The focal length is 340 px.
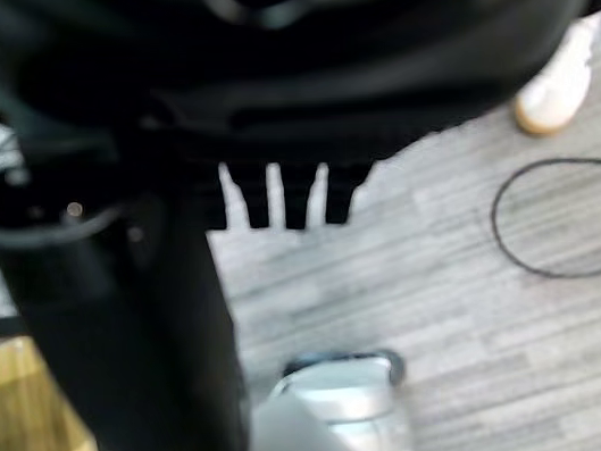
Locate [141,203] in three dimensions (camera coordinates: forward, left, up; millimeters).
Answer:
(63, 29, 4)

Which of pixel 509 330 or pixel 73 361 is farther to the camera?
pixel 509 330

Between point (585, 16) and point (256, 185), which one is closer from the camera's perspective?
point (256, 185)

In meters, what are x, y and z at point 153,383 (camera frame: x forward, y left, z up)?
(0.073, 0.032, -0.034)

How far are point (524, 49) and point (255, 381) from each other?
1.899ft

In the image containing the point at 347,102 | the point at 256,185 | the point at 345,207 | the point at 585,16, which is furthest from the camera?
the point at 585,16

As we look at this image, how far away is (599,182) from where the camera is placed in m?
0.509

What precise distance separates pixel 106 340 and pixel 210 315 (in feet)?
0.073

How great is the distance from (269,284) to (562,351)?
0.435 meters

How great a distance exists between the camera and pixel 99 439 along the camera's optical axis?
0.080 m

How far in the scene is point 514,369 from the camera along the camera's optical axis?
48.3 centimetres

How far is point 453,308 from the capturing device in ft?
1.682

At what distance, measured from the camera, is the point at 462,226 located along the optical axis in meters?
0.534

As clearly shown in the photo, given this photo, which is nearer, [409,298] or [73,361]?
[73,361]

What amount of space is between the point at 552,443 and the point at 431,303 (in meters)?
0.236

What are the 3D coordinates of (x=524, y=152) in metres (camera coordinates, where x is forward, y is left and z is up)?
(0.539, -0.345, 0.112)

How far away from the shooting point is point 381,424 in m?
0.229

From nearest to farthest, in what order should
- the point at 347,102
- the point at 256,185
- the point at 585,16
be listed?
the point at 347,102, the point at 256,185, the point at 585,16

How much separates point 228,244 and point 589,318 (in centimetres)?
55.2

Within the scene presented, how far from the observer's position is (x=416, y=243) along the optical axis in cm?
54.2

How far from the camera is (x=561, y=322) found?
0.483m

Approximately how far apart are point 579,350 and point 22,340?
2.668 ft

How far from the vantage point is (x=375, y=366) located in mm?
309
